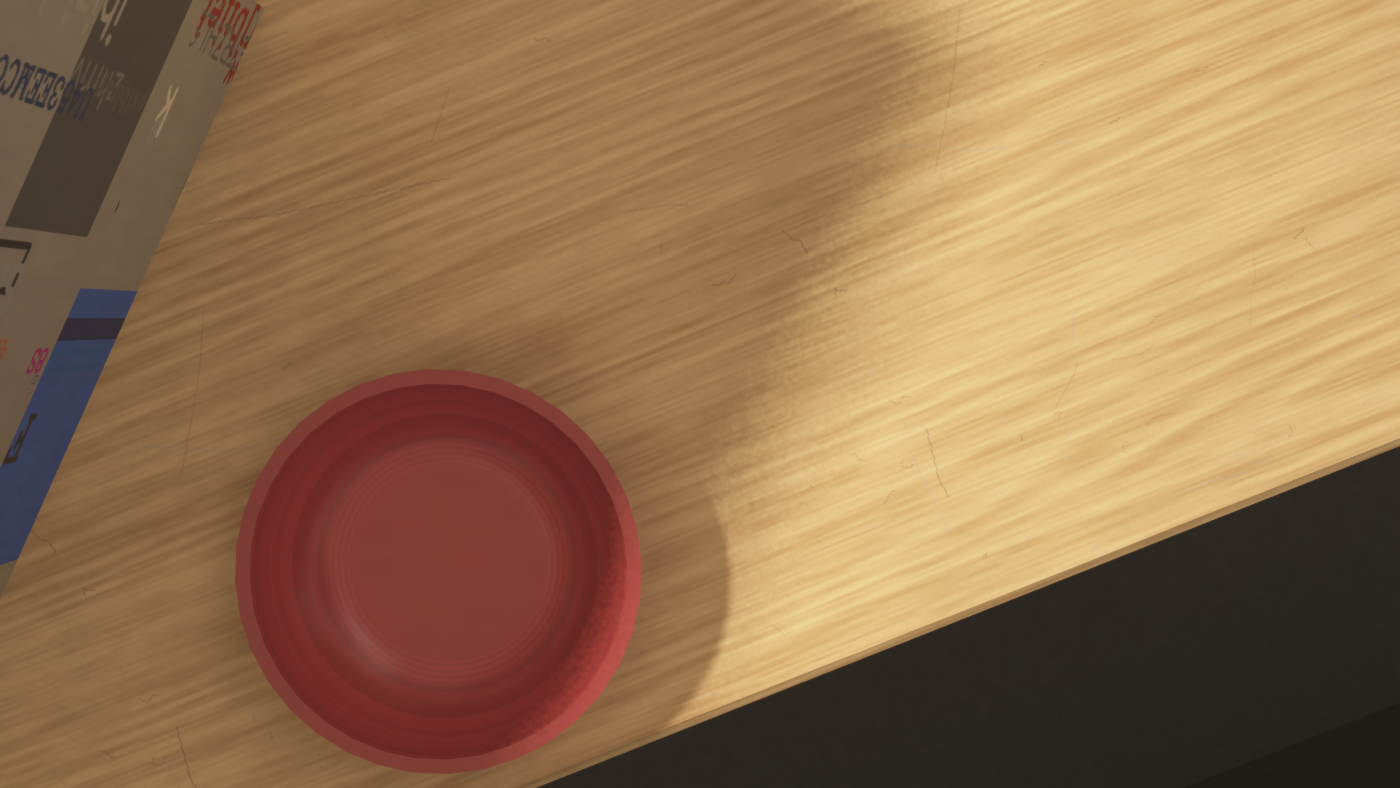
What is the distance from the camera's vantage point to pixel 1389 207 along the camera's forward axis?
0.424 meters

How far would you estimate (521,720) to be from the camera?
1.351 ft

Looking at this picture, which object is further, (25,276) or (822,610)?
(822,610)

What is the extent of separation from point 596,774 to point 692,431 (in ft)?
2.131

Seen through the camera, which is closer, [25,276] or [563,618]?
[25,276]

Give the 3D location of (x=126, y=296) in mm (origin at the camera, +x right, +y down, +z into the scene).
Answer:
(-121, -20, 417)

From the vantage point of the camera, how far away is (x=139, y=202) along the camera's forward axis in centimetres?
39.7

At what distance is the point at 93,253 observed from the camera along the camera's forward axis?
38.3cm

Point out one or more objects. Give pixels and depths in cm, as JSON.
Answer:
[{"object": "bowl", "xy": [438, 571], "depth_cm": 42.2}]

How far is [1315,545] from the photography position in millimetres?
1039

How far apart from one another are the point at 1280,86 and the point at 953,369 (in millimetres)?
92

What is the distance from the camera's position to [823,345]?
1.393 ft

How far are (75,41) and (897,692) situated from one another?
77.7 cm

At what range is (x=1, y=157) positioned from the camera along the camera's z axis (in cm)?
31.6

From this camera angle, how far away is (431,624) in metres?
0.423

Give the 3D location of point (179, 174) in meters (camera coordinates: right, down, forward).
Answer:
(-0.109, -0.046, 0.415)

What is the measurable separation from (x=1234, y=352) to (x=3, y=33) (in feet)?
0.845
